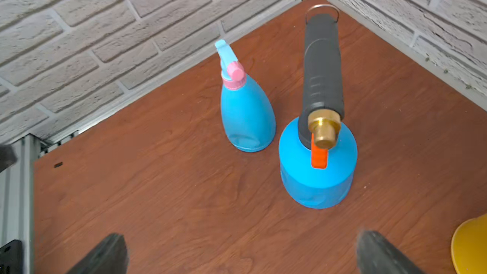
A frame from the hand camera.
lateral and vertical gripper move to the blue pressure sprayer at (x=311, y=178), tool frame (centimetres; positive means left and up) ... -7.3, -11.0
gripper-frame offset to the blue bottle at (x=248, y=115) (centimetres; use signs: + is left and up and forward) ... -0.2, -8.6, 24.9
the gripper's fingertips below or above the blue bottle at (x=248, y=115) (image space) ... below
